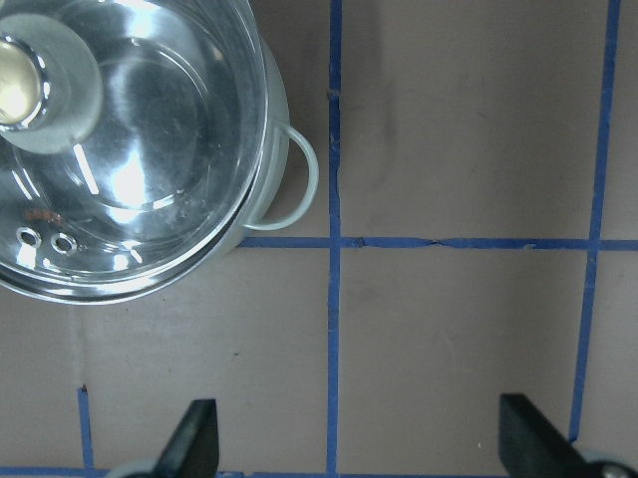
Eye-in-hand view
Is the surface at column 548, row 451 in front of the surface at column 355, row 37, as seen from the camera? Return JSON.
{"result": true}
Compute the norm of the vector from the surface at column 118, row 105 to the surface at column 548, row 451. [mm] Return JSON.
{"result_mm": 374}
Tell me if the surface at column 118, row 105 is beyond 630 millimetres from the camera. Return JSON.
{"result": false}
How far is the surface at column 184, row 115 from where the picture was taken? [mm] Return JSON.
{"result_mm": 369}
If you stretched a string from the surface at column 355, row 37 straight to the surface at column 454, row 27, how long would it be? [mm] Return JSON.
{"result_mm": 84}
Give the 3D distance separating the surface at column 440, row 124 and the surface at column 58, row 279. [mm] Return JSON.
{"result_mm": 321}
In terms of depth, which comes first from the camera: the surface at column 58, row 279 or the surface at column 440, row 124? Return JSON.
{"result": "surface at column 58, row 279"}
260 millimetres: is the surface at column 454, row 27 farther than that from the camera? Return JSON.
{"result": true}
